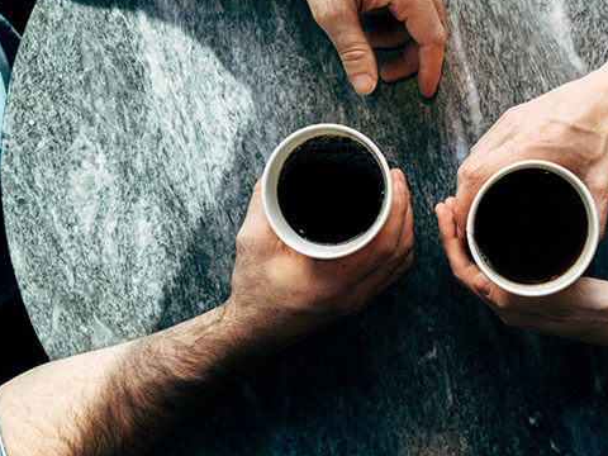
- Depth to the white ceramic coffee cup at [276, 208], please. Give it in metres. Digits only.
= 0.486
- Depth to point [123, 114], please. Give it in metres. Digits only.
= 0.605
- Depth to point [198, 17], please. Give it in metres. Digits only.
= 0.610
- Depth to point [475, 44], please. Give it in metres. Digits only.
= 0.607
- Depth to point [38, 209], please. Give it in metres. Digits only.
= 0.605
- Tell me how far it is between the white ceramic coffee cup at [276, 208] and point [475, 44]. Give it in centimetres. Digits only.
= 23.2
